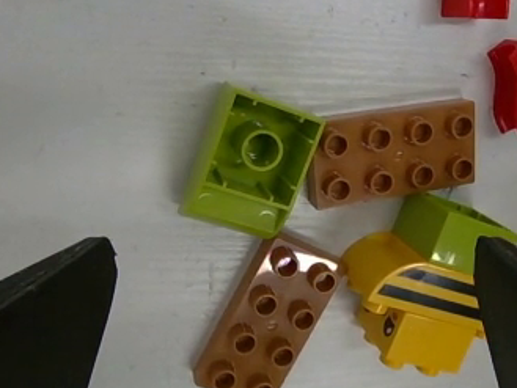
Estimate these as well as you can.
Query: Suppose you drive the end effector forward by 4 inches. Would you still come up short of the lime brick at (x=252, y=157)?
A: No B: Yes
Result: A
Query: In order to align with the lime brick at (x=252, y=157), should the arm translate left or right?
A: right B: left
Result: B
